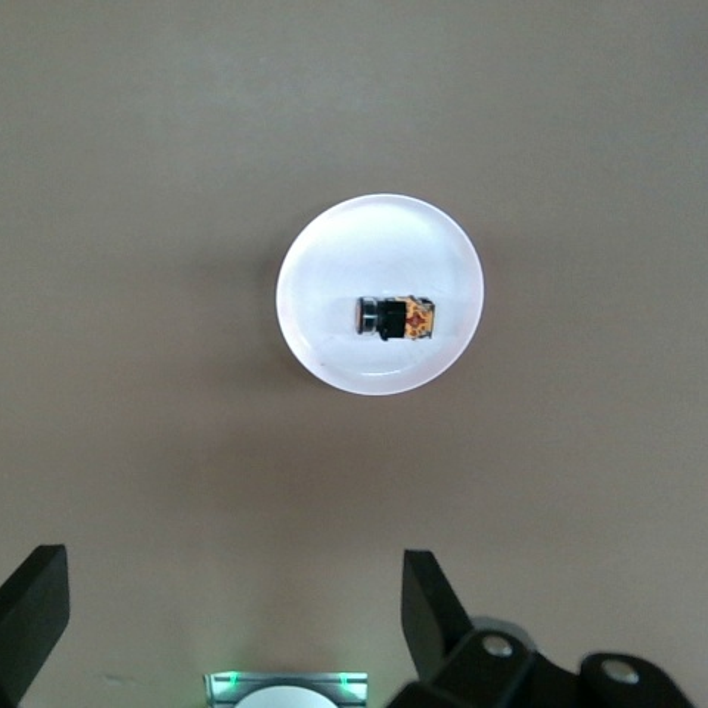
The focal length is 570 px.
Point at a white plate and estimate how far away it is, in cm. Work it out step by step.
Pixel: (378, 244)
Edges: (276, 295), (483, 295)
Apparent span = 483 - 276 = 207 px
True span ≈ 18.6 cm
Depth = focal length · true span / apparent span = 570 · 18.6 / 207 = 51.2 cm
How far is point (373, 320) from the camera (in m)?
0.52
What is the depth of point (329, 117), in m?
0.48
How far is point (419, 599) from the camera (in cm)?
13.0
